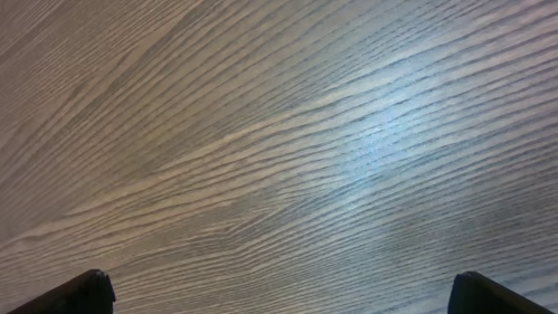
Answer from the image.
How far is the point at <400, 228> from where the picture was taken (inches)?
about 10.0 inches
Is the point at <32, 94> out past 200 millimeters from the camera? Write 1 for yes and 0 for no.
1
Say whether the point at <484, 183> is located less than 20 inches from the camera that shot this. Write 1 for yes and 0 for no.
1
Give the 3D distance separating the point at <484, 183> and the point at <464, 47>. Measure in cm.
about 9.0 centimeters
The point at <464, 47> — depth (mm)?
about 236 millimeters
